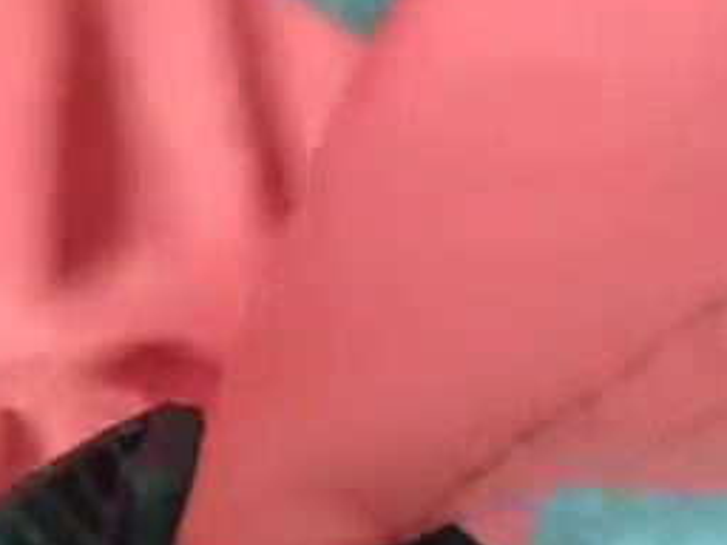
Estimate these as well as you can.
Of the two, the spot at column 137, row 15 and the spot at column 132, row 503, the farther is the spot at column 137, row 15.
The red shirt at column 654, row 126 is at a depth of 5 in.
When the spot at column 100, row 361 and the spot at column 458, row 259 are compared by camera distance, the farther is the spot at column 100, row 361.
The spot at column 95, row 15 and the spot at column 132, row 503 are 2 in apart.
